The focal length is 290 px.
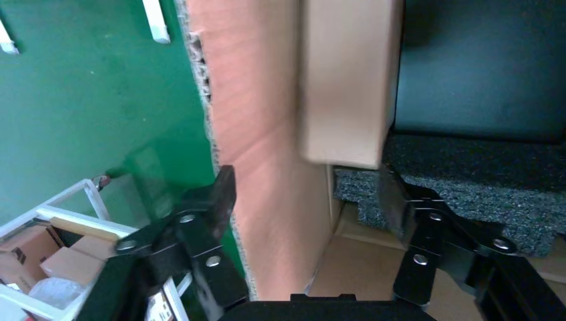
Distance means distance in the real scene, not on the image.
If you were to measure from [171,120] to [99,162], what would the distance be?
2.300 feet

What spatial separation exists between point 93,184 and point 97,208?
0.425 ft

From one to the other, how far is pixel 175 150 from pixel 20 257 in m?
0.683

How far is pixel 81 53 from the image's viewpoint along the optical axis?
1.094 m

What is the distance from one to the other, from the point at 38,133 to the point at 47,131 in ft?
0.345

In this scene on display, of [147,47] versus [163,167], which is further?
[163,167]

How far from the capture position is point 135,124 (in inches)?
48.13

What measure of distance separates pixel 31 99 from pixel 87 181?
0.482 meters

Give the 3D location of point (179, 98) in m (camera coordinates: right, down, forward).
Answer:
(-0.374, -0.235, 1.044)

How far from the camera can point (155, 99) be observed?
1094 millimetres

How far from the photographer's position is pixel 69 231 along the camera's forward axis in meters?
1.183

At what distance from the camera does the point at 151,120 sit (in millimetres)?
1175

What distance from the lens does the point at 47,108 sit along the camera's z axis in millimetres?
1402

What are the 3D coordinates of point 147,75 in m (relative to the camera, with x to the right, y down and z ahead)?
(-0.489, -0.318, 1.034)

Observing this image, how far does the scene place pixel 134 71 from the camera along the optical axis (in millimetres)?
1049

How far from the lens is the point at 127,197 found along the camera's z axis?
1652 millimetres

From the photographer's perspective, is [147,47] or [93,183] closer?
[147,47]

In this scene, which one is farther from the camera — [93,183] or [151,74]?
[93,183]

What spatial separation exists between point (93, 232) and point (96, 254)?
0.409 feet

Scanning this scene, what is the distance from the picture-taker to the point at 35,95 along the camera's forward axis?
54.19 inches

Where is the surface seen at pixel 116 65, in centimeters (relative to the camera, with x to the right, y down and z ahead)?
(-61.6, -36.4, 106.2)
